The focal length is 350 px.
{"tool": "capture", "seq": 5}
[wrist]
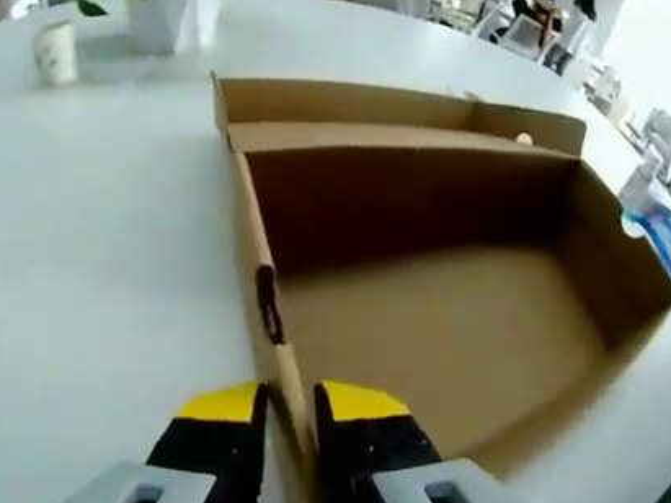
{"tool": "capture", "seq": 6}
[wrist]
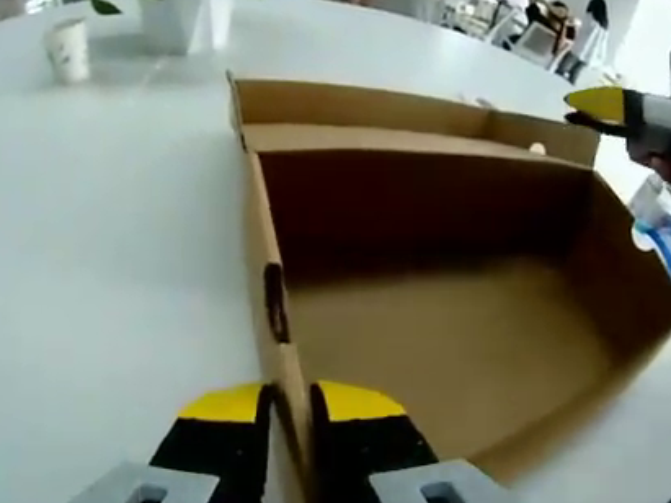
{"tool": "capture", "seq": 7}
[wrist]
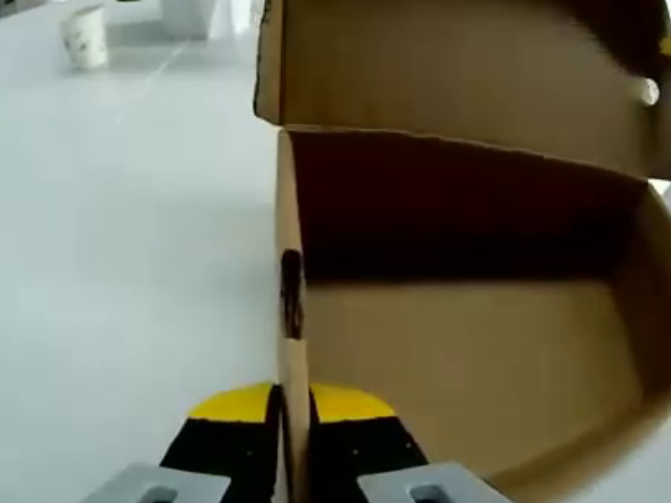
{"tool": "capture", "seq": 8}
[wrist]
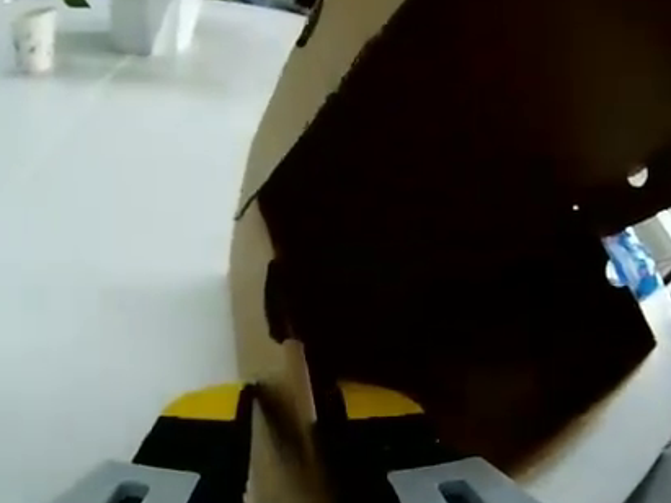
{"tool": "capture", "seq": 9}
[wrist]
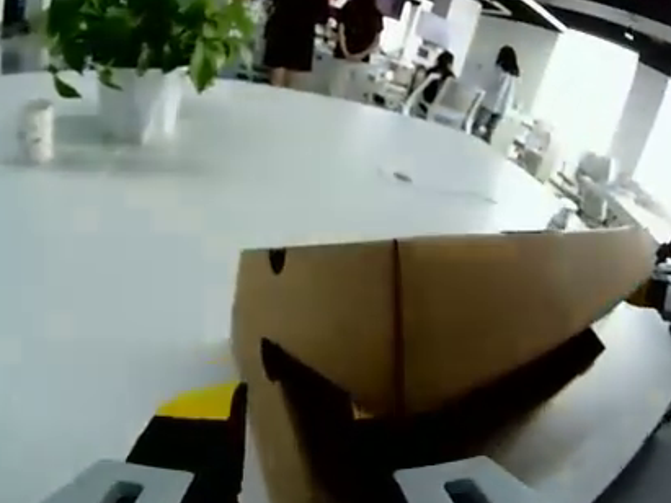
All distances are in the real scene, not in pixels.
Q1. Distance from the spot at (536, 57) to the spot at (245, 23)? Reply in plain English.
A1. The estimated distance from the spot at (536, 57) to the spot at (245, 23) is 235.2 inches.

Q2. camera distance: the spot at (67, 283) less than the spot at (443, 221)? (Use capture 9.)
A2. Yes

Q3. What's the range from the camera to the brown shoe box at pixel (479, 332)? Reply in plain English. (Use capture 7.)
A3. From the lens, the brown shoe box at pixel (479, 332) is about 7.7 inches away.

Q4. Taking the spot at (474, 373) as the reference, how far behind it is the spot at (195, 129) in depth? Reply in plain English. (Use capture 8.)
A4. The extra depth of the spot at (195, 129) over the spot at (474, 373) is 4.3 inches.

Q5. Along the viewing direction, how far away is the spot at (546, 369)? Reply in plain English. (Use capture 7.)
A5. The camera sees the spot at (546, 369) at a depth of 7.4 inches.

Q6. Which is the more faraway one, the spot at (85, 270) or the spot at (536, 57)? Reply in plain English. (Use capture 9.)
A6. Of the spot at (85, 270) and the spot at (536, 57), the one sitting further away is the spot at (536, 57).

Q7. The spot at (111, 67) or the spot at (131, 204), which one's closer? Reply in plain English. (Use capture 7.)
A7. Of the spot at (131, 204) and the spot at (111, 67), the one in front from the camera's view is the spot at (131, 204).

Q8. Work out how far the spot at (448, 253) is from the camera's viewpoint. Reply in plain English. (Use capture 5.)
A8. The spot at (448, 253) sits 9.3 inches from the camera.

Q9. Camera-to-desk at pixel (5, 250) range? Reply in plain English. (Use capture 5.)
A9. The desk at pixel (5, 250) appears at a camera distance of 6.7 inches.

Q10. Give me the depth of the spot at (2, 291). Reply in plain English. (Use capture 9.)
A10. The distance between the lens and the spot at (2, 291) is 7.8 inches.

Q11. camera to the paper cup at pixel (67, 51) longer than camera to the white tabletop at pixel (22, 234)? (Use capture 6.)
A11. Yes

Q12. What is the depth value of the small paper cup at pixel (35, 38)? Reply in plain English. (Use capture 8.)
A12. The distance between the lens and the small paper cup at pixel (35, 38) is 9.4 inches.

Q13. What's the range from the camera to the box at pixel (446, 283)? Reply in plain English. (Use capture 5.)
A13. The box at pixel (446, 283) lies at roughly 8.7 inches from the camera.

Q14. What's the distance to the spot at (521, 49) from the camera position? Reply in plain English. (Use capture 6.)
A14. The spot at (521, 49) lies at roughly 84.1 inches from the camera.

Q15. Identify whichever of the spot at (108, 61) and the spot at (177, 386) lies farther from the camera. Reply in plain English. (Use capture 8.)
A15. Of the spot at (108, 61) and the spot at (177, 386), the camera is farther from the spot at (108, 61).

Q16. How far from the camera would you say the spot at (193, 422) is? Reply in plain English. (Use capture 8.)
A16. The spot at (193, 422) lies at roughly 3.2 inches from the camera.

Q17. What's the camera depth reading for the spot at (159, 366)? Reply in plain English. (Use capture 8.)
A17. The camera sees the spot at (159, 366) at a depth of 6.0 inches.

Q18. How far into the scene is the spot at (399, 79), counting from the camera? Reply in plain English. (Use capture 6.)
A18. The spot at (399, 79) lies at roughly 18.4 inches from the camera.

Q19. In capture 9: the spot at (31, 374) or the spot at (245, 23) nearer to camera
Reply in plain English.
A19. Of the spot at (31, 374) and the spot at (245, 23), the shallower in depth is the spot at (31, 374).

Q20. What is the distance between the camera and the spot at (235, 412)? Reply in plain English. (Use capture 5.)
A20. Seen from the camera, the spot at (235, 412) lies at a depth of 3.5 inches.

